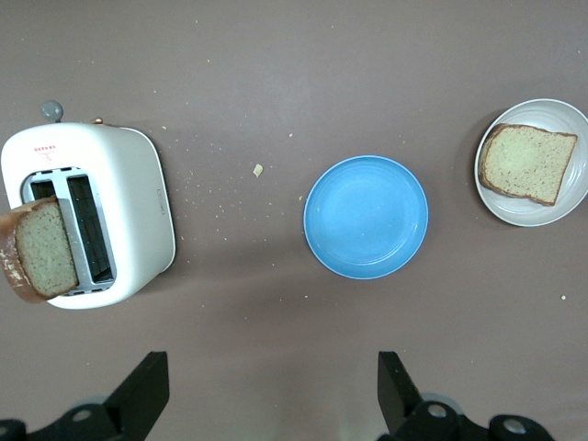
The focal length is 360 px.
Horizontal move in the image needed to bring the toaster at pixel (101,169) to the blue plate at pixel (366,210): right.
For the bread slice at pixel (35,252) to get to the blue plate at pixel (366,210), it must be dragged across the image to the right.
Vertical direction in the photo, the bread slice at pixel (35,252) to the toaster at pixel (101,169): up.
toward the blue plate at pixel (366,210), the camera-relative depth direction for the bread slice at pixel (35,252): farther
